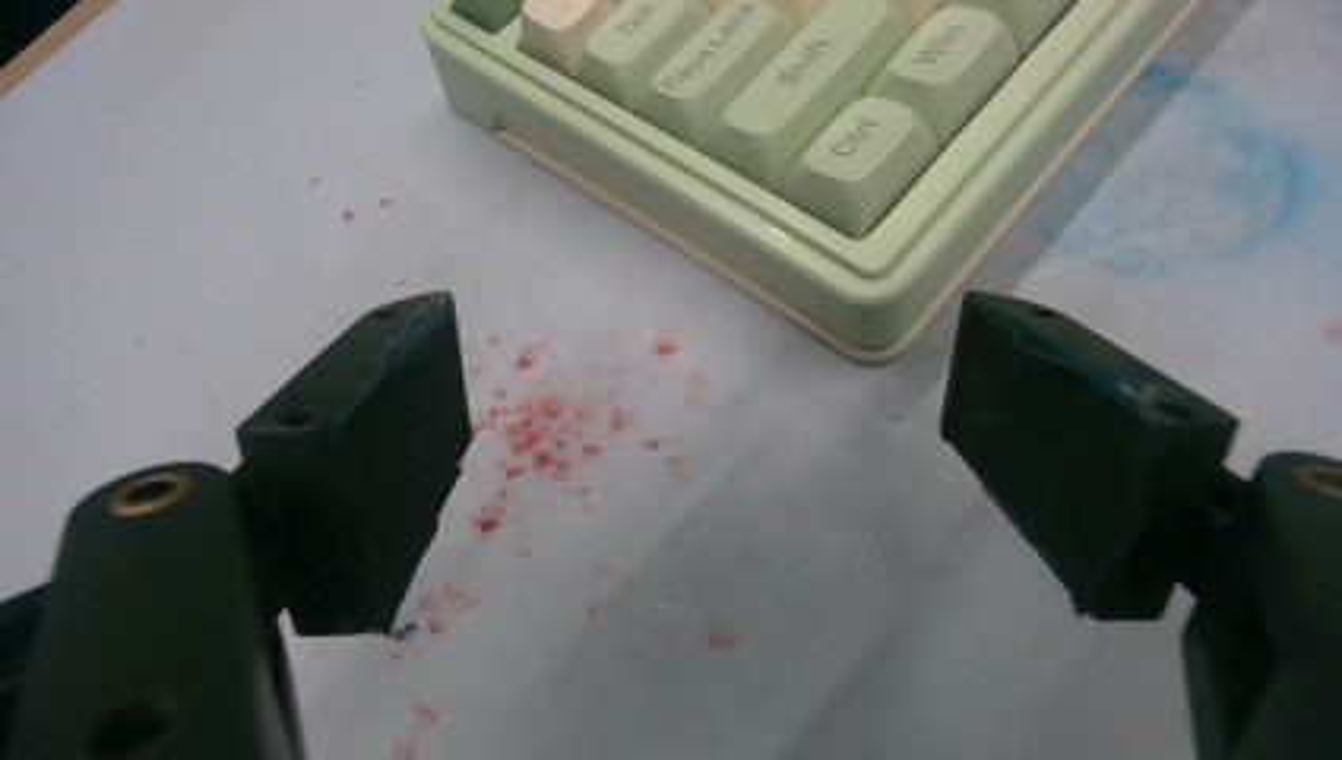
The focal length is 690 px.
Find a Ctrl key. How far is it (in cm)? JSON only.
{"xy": [875, 150], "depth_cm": 11.3}
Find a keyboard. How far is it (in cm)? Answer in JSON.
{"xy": [827, 137], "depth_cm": 11.7}
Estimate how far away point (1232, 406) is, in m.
0.108
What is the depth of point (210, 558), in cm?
6.1
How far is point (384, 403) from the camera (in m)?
0.081
